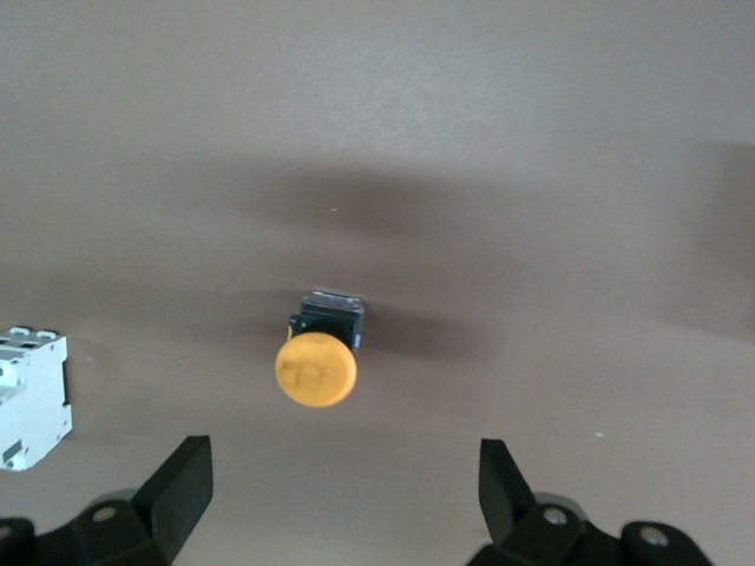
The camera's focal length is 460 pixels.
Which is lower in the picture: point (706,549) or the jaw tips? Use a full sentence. In the picture, point (706,549) appears lower than the jaw tips.
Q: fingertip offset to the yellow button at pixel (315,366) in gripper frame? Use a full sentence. The displacement from the fingertips to the yellow button at pixel (315,366) in the end-effector frame is 0.8 inches left, 0.6 inches up and 2.1 inches forward.
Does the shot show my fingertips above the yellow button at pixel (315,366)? No.
